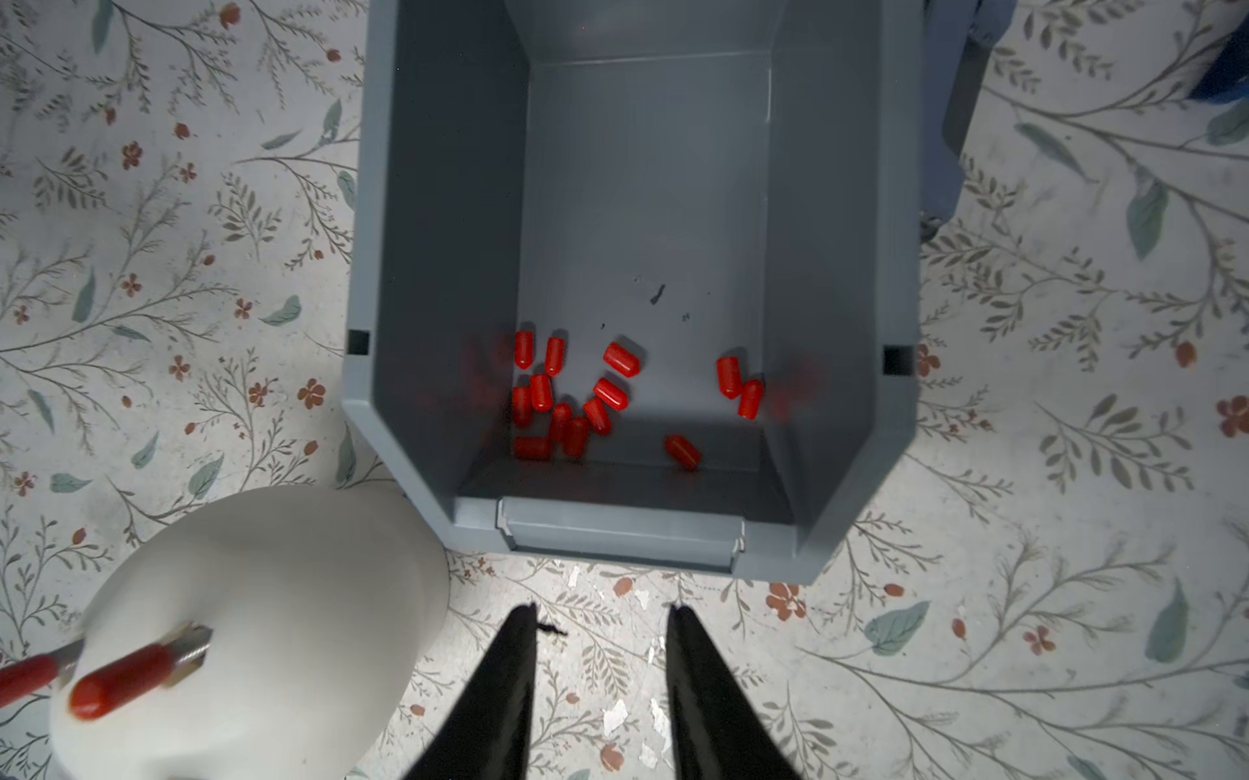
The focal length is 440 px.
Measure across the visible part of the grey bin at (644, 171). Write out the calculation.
Actual span ≈ 14.8 cm
Opposite edges: (351, 283), (917, 292)
Apparent span = √((917 - 351)² + (292 - 283)²) = 566 px
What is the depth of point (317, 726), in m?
0.14
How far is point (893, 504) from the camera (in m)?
0.21
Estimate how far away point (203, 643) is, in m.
0.13
